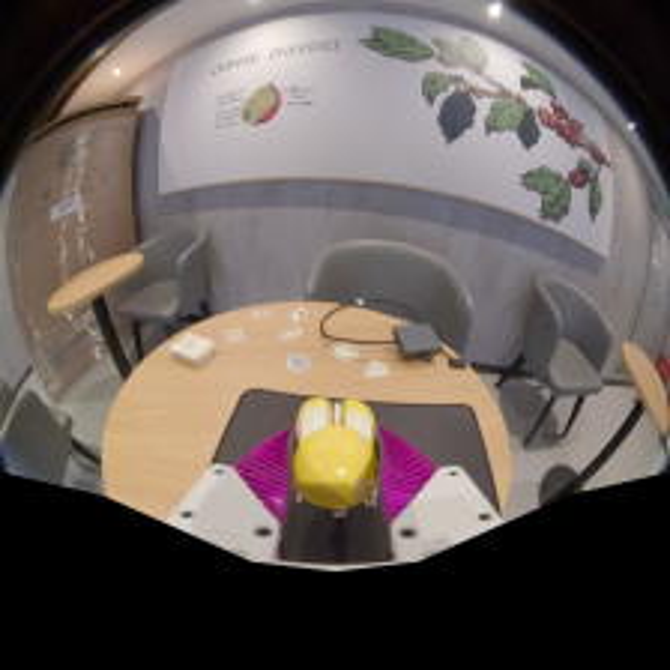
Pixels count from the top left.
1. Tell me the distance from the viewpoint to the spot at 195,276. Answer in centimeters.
It's about 129.0 centimeters away.
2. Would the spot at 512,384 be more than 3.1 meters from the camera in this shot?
no
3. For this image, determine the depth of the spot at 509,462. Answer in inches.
Maybe 9.1 inches.
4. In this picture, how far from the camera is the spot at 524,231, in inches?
40.6 inches from the camera.
